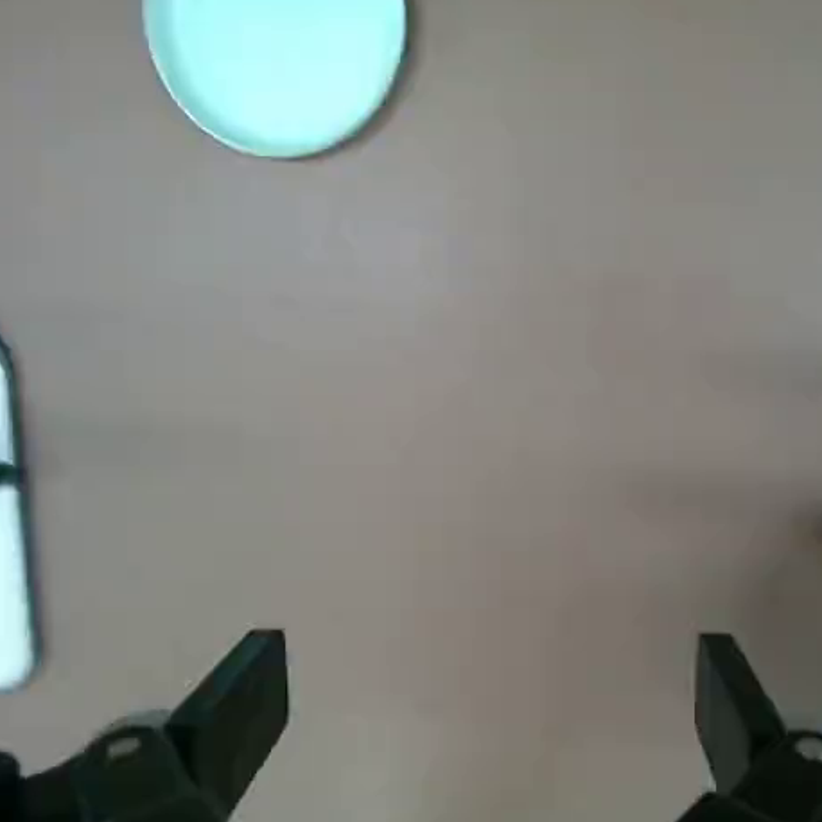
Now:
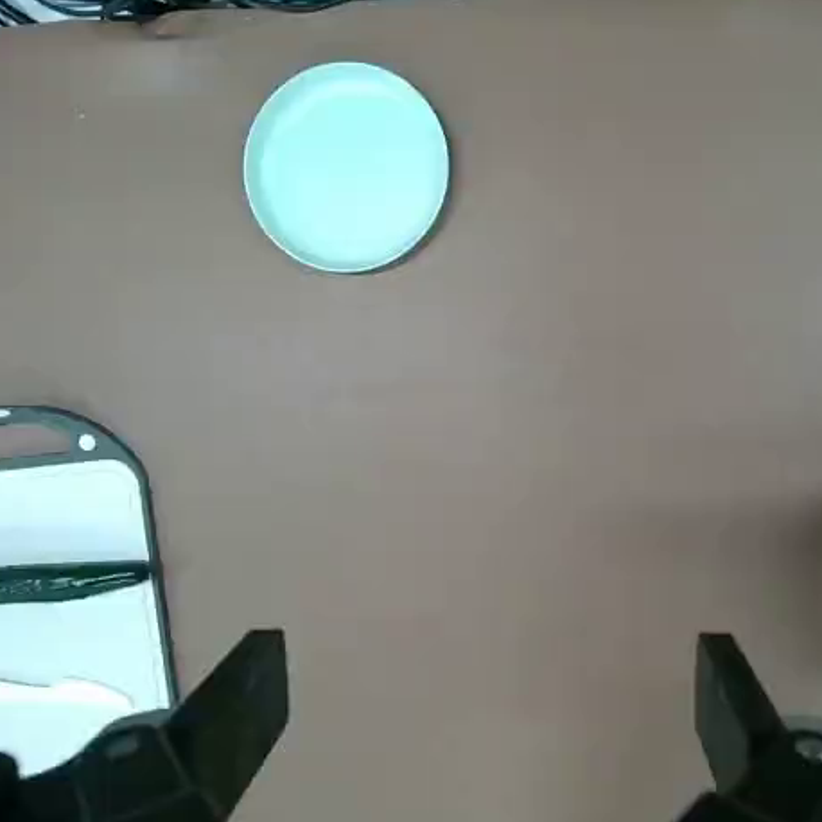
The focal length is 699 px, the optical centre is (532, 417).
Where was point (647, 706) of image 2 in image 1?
[558, 705]
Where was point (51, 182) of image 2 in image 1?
out of view
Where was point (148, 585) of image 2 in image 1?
[6, 489]
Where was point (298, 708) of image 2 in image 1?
[171, 647]
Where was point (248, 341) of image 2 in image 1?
[142, 221]
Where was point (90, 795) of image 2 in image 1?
on the gripper
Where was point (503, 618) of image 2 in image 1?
[409, 586]
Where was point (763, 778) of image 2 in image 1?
on the gripper
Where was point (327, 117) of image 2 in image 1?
out of view
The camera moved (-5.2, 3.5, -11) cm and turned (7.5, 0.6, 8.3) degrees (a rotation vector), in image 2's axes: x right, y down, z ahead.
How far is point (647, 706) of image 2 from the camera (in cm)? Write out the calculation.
Match in image 1: (558, 705)
Lens distortion: small
Corrected for the turn = (558, 705) rotated by (-7.5, -0.6, -8.3) degrees = (603, 811)
Shift in y = 811 − 706 = 105 px
Pixels from centre = 811 − 417 = 394 px
Depth = (focal length × move down − pixels from centre × move ahead) / shift = (699 × 3.5 − 394 × (-11)) / 105 = (2446.5 − (-4334)) / 105 = 6780.5 / 105 = 64.6 cm
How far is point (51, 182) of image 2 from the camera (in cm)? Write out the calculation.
Match in image 1: out of view, so can't triangulate
Estimated depth ≈ 64.7 cm
